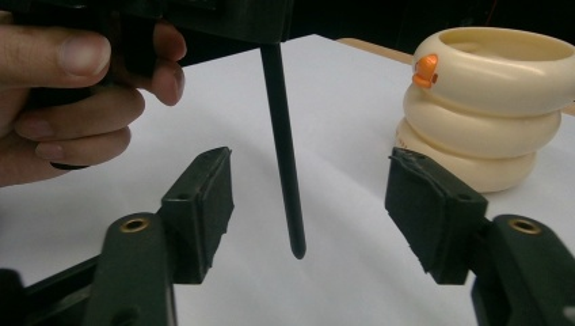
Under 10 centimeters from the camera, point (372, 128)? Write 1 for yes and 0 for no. 0
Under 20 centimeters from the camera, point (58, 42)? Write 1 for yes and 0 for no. 1
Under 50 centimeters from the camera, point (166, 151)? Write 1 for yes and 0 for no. 1
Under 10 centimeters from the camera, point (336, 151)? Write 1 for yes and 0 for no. 0
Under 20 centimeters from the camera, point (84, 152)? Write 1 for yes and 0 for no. 1
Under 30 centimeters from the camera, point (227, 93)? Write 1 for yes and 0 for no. 0
